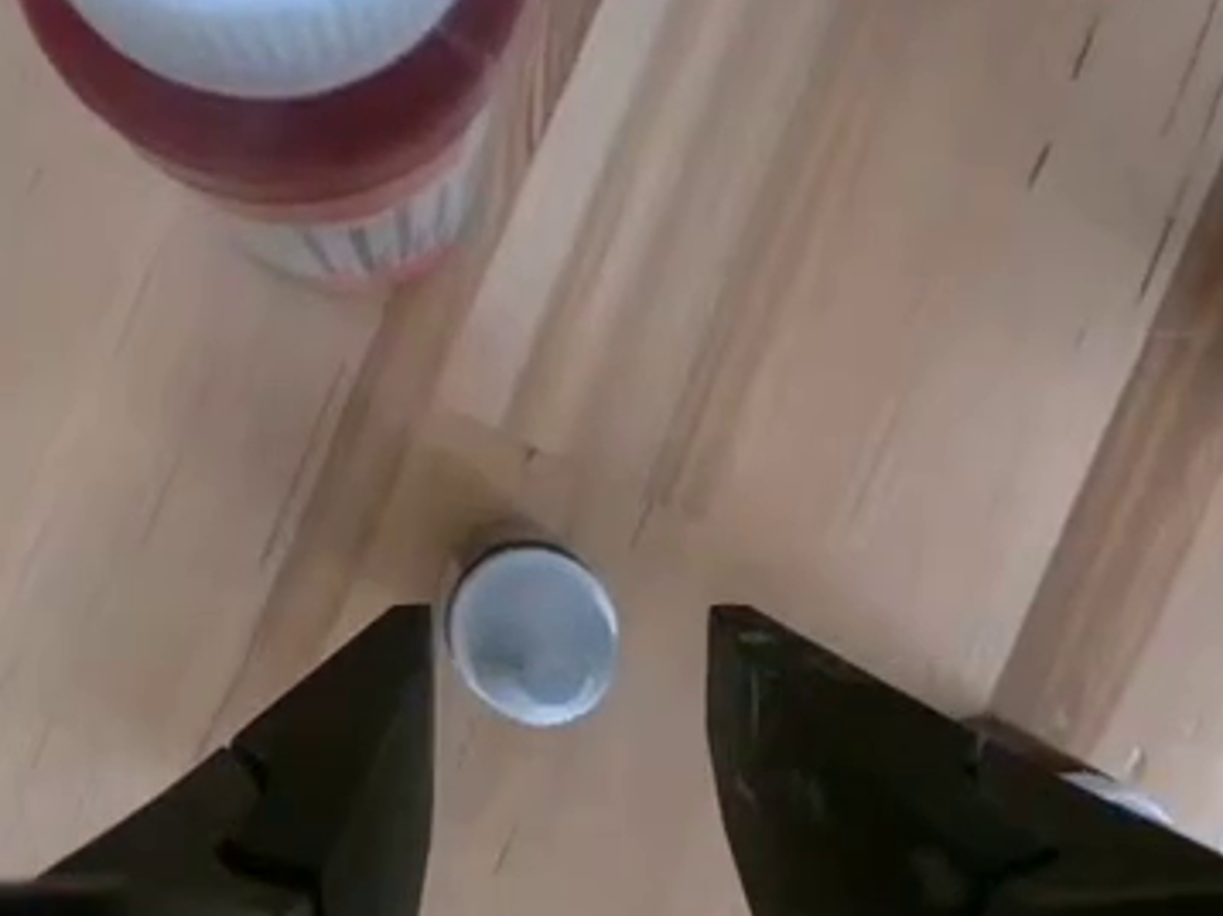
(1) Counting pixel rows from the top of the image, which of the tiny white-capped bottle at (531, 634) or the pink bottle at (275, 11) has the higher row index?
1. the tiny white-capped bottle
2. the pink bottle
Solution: 1.
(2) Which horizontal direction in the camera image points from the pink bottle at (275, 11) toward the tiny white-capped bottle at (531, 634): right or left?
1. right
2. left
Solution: 1.
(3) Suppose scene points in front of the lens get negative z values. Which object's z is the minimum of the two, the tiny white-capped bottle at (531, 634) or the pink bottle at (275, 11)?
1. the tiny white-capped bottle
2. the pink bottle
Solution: 1.
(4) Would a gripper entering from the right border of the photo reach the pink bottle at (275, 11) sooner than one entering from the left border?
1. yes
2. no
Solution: 2.
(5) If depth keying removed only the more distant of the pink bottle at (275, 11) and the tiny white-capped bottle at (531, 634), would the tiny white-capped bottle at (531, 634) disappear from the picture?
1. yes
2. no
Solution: 1.
